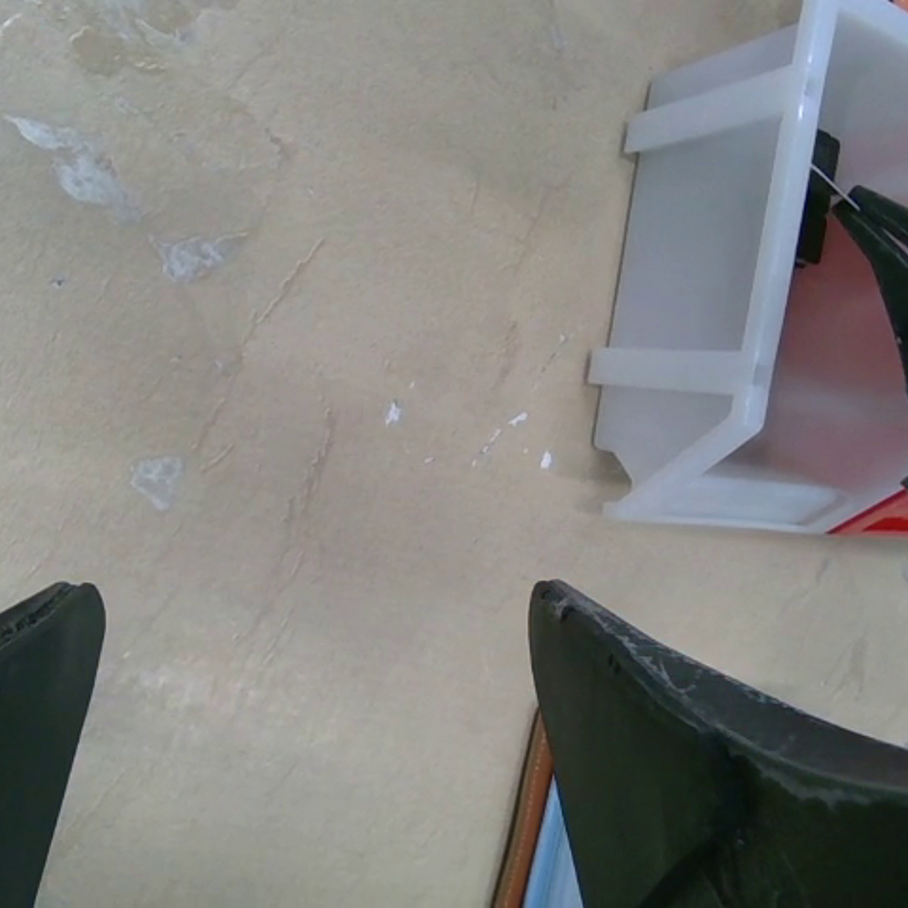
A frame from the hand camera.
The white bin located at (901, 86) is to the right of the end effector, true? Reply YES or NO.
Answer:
YES
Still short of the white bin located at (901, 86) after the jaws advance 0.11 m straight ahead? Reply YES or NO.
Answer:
YES
